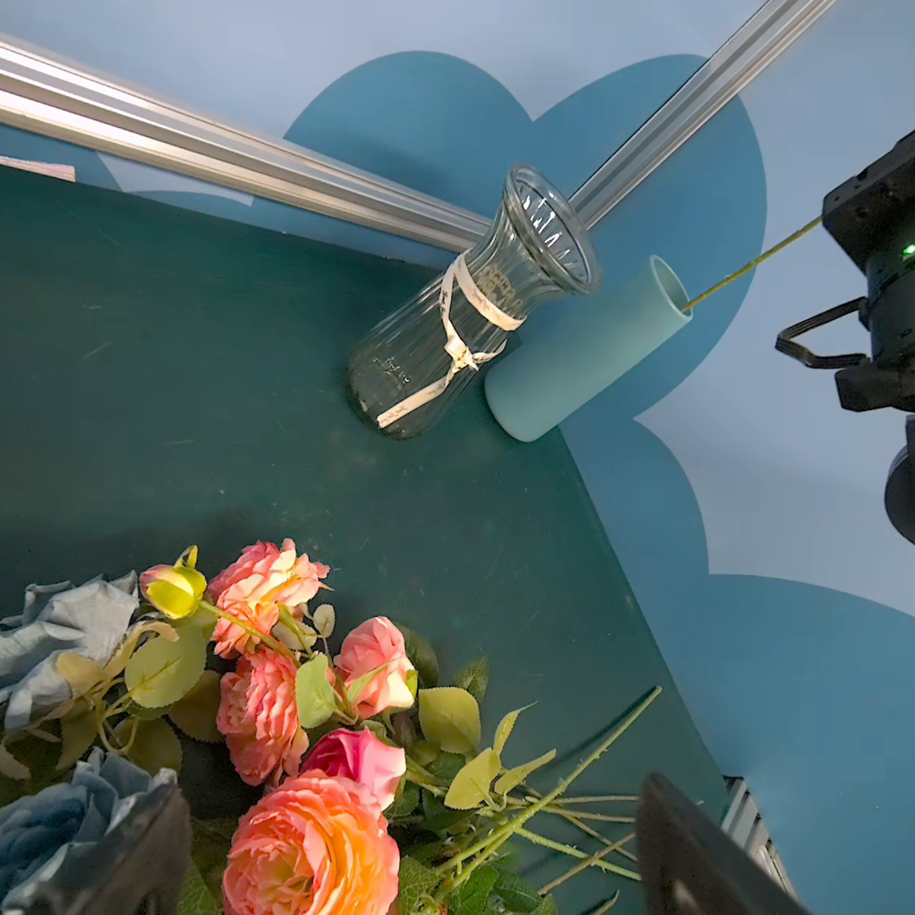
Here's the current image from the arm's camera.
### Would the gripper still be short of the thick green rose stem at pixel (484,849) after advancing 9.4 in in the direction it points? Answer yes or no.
No.

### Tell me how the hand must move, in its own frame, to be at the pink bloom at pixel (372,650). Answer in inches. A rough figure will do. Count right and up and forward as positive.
(-1, -6, 8)

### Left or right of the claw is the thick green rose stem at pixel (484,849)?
right

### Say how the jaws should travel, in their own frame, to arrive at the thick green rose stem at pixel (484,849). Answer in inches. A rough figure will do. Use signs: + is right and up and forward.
(2, -10, 5)

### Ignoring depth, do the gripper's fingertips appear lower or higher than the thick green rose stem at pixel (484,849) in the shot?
Higher.

